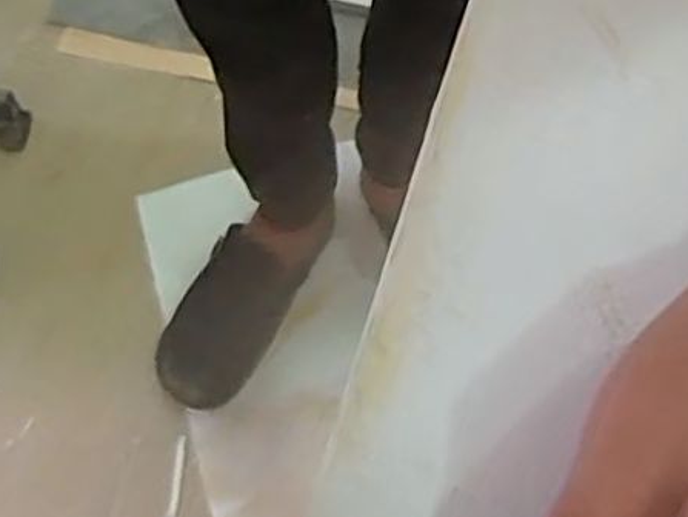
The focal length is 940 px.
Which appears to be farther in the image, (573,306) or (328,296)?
(328,296)

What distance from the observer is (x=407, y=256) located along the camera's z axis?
206 mm

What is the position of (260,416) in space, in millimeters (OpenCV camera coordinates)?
(-90, 172, 1013)

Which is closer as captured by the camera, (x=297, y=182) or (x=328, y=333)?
(x=297, y=182)

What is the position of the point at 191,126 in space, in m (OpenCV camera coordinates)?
(-0.198, -0.171, 1.232)

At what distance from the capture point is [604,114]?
223 mm

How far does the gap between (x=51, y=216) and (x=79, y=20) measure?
298 millimetres

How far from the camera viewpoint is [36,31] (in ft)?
4.308

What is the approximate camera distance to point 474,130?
220 millimetres

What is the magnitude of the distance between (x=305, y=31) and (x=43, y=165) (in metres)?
0.528

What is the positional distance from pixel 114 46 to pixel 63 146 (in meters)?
0.162

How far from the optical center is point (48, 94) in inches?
49.10

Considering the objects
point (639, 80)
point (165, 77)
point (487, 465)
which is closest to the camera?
point (487, 465)

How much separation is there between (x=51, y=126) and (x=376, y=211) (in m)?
0.447

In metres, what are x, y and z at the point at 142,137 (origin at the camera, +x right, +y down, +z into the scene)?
(-0.261, -0.156, 1.227)

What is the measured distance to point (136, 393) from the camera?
1040 millimetres

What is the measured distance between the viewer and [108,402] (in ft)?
3.406

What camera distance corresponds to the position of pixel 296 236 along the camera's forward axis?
1.048 meters

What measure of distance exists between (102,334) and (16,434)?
145mm

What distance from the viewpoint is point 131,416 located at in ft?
3.366

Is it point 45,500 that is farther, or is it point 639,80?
point 45,500

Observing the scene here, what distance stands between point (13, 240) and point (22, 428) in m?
0.251

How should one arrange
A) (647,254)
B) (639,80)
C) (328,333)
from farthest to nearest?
(328,333) > (639,80) > (647,254)
